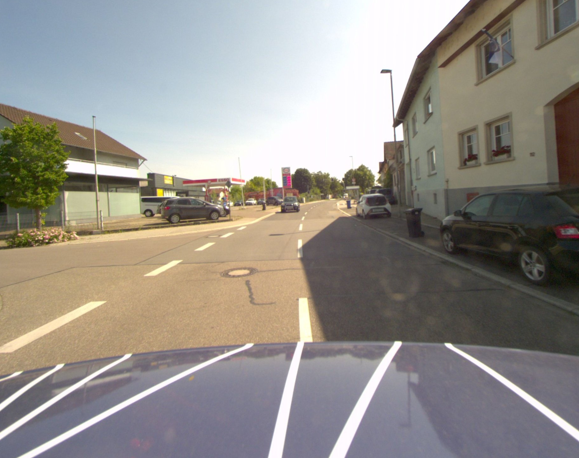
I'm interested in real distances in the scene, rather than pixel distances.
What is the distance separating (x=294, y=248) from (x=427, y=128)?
33.5 feet

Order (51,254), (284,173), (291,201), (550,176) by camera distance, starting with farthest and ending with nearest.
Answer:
(284,173) > (291,201) > (51,254) > (550,176)

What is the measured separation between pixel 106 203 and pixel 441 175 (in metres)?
24.1

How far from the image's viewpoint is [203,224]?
62.9ft

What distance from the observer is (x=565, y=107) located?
21.5ft

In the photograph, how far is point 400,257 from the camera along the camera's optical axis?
762 cm

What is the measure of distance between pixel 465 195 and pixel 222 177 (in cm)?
3832

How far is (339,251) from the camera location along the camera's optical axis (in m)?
8.89

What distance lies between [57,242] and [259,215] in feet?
48.9

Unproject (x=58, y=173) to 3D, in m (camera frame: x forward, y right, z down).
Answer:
(14.23, -11.17, -2.75)

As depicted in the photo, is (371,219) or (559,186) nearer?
(559,186)

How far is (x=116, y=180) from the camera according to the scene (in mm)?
24288

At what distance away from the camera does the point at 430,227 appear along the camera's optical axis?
40.4 ft

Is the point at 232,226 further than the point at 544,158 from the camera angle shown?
Yes

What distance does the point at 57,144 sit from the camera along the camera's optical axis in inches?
559

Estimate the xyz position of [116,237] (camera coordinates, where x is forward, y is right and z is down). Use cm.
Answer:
(1549, -898, 37)

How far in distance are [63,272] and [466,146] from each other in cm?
1350

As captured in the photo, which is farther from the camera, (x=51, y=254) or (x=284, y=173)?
(x=284, y=173)

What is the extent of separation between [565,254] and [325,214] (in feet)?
69.2

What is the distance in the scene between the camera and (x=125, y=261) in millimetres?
8835

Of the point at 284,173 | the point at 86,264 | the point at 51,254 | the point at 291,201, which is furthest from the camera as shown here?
the point at 284,173

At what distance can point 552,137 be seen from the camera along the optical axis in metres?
6.89

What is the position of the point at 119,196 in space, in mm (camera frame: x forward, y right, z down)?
(24682, -14276, -2807)
